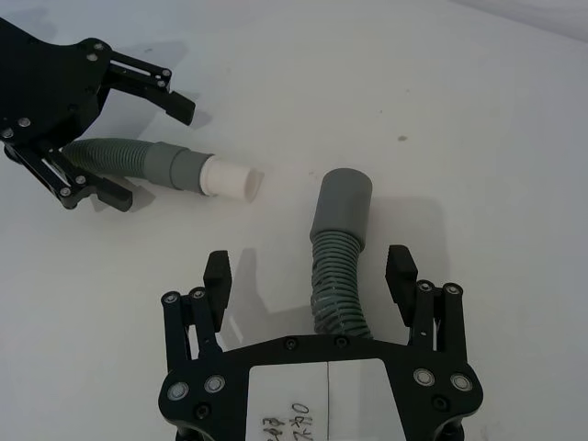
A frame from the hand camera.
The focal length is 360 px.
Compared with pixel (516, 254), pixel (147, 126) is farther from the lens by 4.5 in.
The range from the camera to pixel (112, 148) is 9.2 in.
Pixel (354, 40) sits 11.6 in from the camera.
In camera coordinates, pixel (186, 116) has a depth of 10.2 in.
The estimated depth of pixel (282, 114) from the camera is 10.7 in.
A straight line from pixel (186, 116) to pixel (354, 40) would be 5.9 in long.
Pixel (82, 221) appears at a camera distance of 10.2 in.
